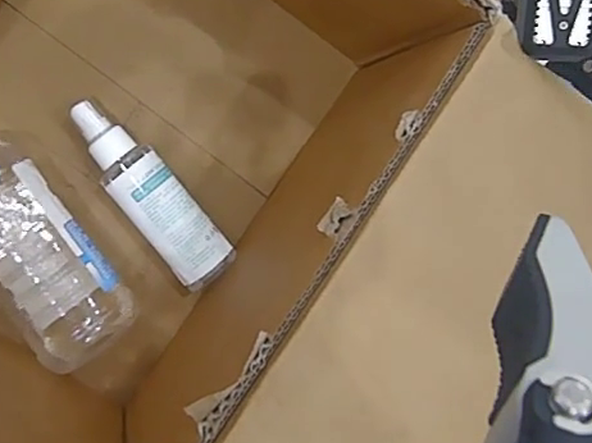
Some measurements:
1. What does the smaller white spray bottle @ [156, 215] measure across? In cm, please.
Maybe 4.0 centimeters.
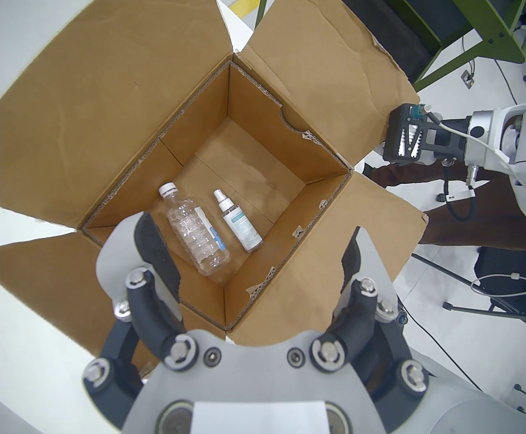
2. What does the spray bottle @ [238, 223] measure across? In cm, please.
Maybe 4.0 centimeters.
